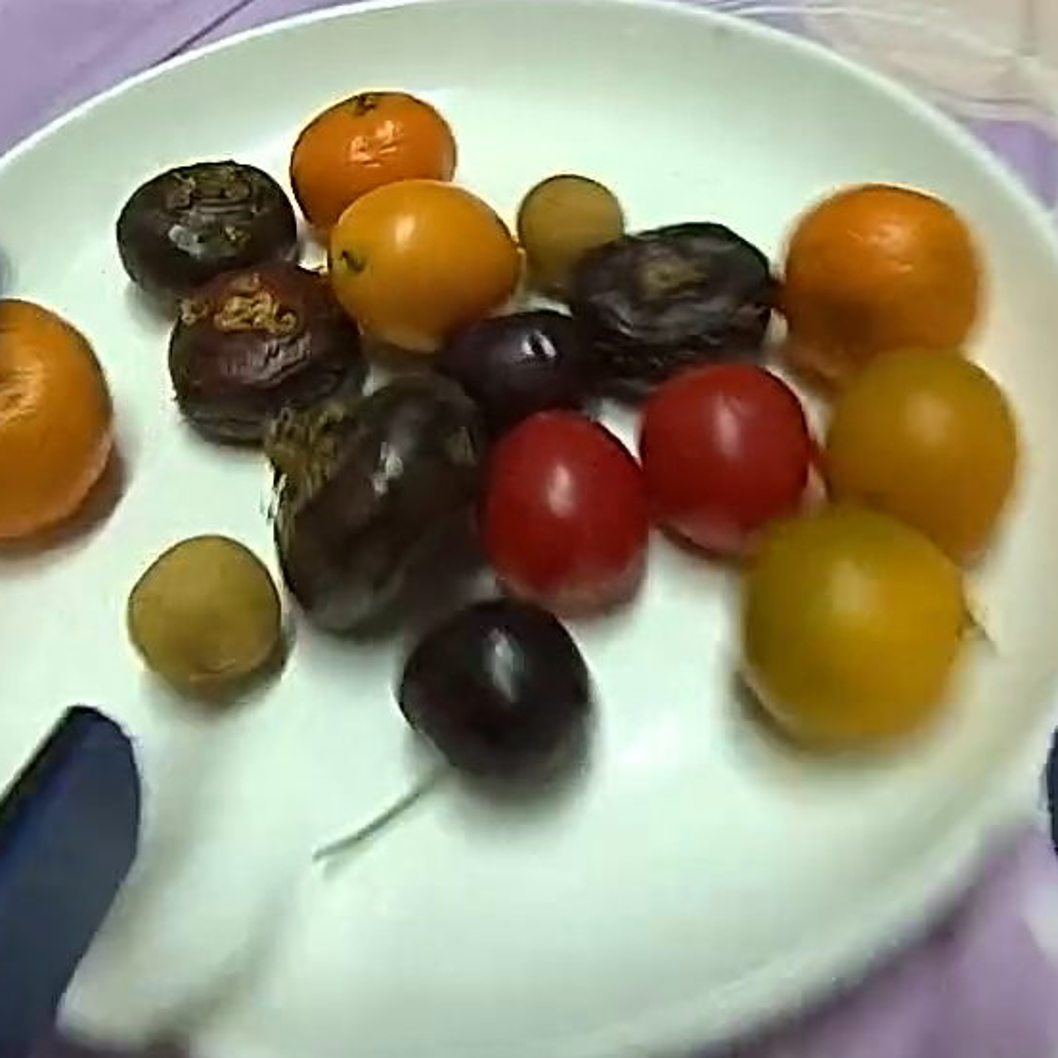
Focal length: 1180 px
The yellow fruit @ (x=858, y=605) is at a depth of 16.4 centimetres.
The true width of the yellow fruit @ (x=858, y=605) is 3.4 centimetres.
